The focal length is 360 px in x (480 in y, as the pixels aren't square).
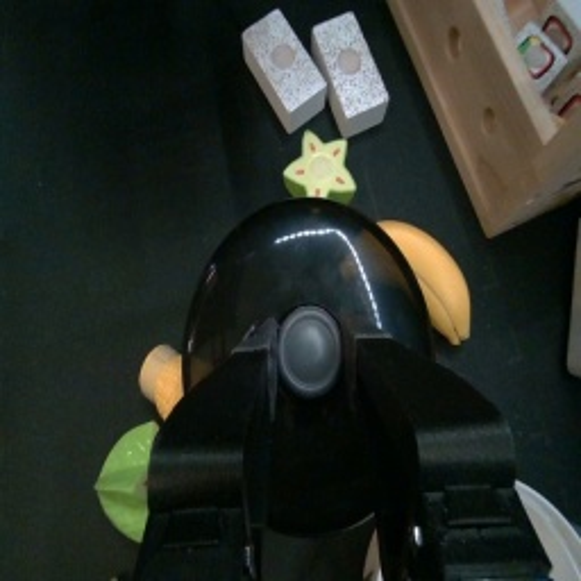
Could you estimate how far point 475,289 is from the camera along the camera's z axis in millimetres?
276

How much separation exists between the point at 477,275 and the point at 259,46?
9.38 inches

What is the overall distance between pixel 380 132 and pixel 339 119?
0.039 m

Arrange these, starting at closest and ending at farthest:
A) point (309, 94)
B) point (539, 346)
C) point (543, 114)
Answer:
point (543, 114)
point (539, 346)
point (309, 94)

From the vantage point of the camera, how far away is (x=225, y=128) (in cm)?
32.9

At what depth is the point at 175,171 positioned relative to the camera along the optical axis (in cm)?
31.6

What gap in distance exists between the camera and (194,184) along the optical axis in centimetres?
31.1

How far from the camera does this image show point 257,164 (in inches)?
12.45

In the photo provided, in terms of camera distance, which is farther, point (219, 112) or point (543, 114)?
point (219, 112)

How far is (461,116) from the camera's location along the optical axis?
292 mm

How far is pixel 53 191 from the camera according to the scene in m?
0.313

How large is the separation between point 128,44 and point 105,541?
1.130ft

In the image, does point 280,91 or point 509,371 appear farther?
point 280,91

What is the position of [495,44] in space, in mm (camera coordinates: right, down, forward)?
(136, -122, 233)

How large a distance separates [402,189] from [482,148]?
6.3 centimetres

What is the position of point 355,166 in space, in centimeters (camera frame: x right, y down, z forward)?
(5.7, -8.2, 31.2)

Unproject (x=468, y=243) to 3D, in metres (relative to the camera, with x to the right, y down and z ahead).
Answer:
(0.145, -0.029, 0.287)

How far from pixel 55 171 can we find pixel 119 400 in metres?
0.177

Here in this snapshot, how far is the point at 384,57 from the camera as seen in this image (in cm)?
34.7

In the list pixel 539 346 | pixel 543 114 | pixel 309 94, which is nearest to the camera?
pixel 543 114

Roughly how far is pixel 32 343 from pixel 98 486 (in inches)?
4.07

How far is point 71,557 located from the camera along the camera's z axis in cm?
22.9

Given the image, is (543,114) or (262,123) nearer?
(543,114)
